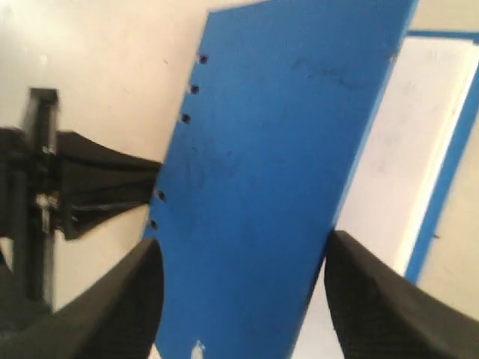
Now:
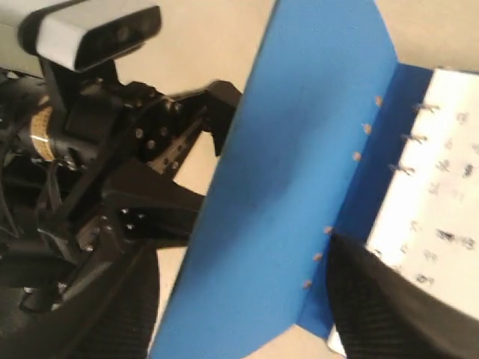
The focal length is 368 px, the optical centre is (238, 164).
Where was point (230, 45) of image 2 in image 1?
[101, 62]
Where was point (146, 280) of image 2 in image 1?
on the gripper
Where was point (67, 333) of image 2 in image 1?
on the gripper
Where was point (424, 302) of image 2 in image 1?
on the gripper
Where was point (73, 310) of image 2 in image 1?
on the gripper
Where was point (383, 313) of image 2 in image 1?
on the gripper
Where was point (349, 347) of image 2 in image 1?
on the gripper
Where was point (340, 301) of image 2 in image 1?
on the gripper
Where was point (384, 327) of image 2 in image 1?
on the gripper
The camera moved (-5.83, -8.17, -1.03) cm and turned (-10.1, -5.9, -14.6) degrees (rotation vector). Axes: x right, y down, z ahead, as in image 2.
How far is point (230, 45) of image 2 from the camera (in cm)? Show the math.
In image 1: (101, 62)
Lens distortion: small
Corrected for the turn = (101, 62) rotated by (10.1, 5.9, 14.6) degrees = (173, -36)
Shift in y = -36 − 45 = -81 px
Pixels from centre = -36 − 164 = -200 px
Depth = (focal length × move down − pixels from centre × move ahead) ÷ shift = (368 × (-8.17) − (-200) × (-1.03)) ÷ (-81) = (-3006.56 − 206) ÷ (-81) = -3212.56 ÷ (-81) = 39.7 cm
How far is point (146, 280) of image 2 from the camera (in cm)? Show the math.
In image 1: it moves with the camera, so can't triangulate
Depth ≈ 9.9 cm
